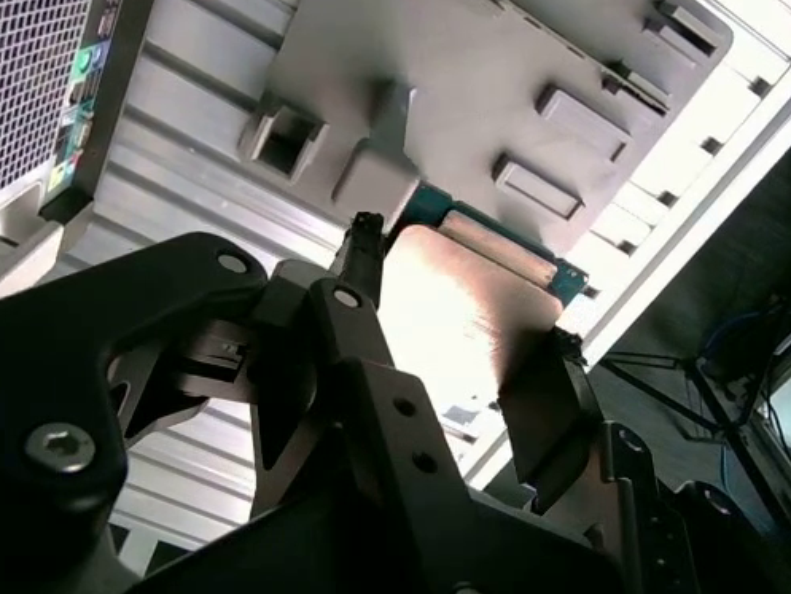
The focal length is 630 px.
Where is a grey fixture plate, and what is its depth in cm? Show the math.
Location: (481, 58)
Edge pixels: (276, 60), (670, 122)
Size in the image = √((670 - 276)² + (122 - 60)²) = 399 px
Physical size ≈ 23.2 cm
Distance from the camera = focal length × physical size / size in the image = 630 × 23.2 / 399 = 36.6 cm
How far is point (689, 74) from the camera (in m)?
0.36
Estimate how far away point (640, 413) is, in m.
1.61
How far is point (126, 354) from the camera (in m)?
0.08
